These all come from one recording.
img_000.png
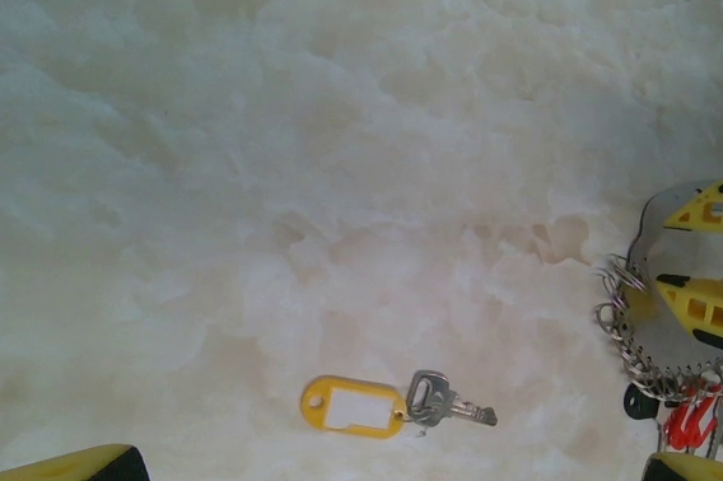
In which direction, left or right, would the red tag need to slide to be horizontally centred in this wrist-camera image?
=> left
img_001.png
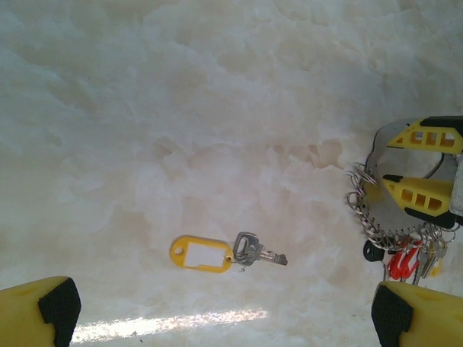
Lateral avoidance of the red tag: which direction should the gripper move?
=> left
